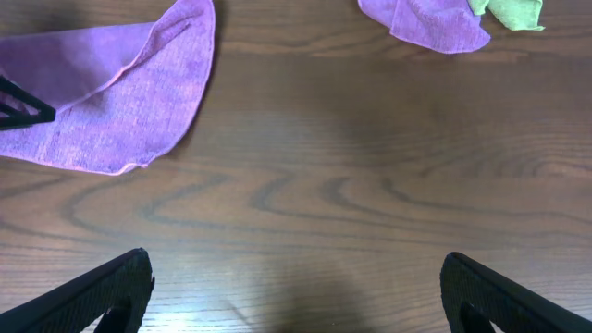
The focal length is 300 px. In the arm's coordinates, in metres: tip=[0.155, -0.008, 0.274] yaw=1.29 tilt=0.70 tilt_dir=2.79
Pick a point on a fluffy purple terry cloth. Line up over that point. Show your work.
Fluffy purple terry cloth: at (120, 75)
Going straight down, the gripper lands at: (280, 254)
Gap right in the picture ≈ -0.224 m
Gap up in the picture ≈ 0.234 m
Picture right, in the arm's axes = (cos(yaw), sin(yaw)) = (cos(1.29), sin(1.29)) = (0.277, 0.961)
Picture up, in the arm's axes = (-sin(yaw), cos(yaw)) = (-0.961, 0.277)
Move = gap right · picture right + gap up · picture up = -0.224 · (0.277, 0.961) + 0.234 · (-0.961, 0.277) = (-0.287, -0.150) m
Target = tip + move = (0.155, -0.008) + (-0.287, -0.150) = (-0.132, -0.158) m
Distance to move = √((-0.287)² + (-0.150)²) = 0.324 m
Lined up before moving (within 0.02 m)? 0.324 ≥ 0.02, so no
